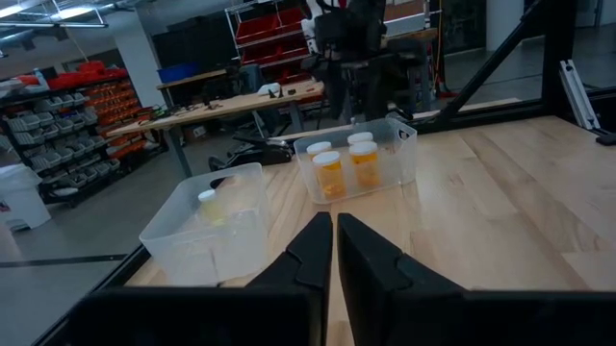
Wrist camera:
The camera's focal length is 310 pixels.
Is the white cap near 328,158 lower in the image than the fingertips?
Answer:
no
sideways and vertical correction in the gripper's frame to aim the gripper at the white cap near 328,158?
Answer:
right by 18 millimeters; down by 92 millimeters
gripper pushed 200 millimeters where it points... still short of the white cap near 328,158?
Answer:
yes
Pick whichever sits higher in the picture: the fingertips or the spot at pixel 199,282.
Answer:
the fingertips
